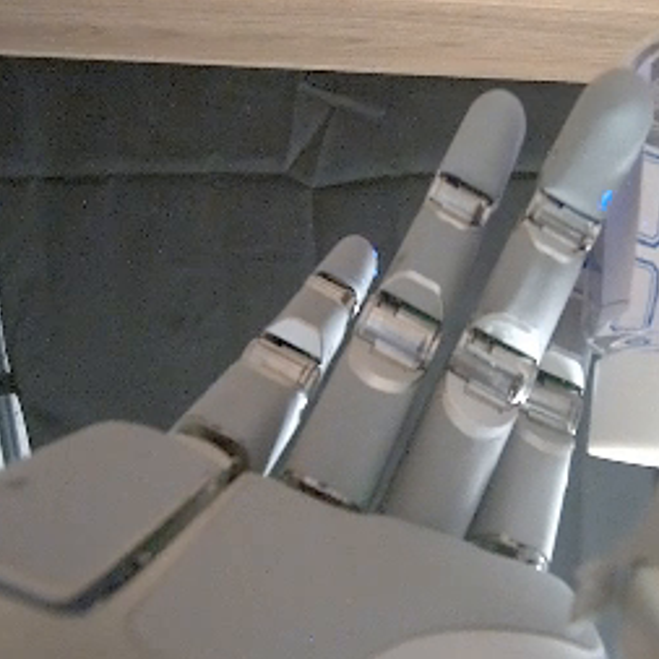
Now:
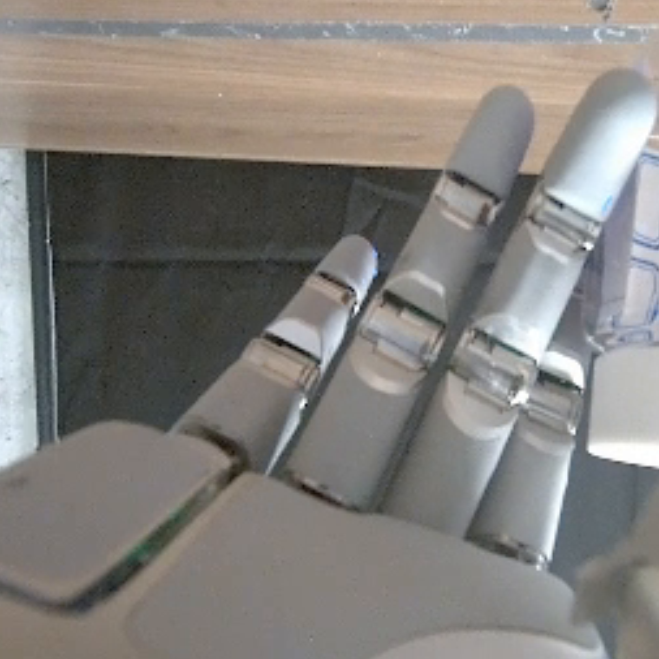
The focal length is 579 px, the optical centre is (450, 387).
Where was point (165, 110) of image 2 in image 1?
[89, 10]
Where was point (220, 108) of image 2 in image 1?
[149, 7]
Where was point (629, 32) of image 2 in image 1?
out of view
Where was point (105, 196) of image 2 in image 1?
[29, 105]
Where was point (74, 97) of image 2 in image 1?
out of view
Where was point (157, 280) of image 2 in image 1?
[96, 196]
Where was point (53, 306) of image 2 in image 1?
out of view
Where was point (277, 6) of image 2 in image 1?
out of view
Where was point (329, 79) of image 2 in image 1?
out of view
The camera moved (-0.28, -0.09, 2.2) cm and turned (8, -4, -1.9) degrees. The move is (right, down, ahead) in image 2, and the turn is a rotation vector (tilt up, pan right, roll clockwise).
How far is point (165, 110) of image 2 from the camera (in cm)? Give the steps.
Same point in image 1: (89, 10)
Lens distortion: small, but non-square pixels can throw off triangulation
Depth ≈ 49.0 cm
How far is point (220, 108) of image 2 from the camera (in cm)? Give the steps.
Same point in image 1: (149, 7)
Lens distortion: small, but non-square pixels can throw off triangulation
Depth ≈ 47.7 cm
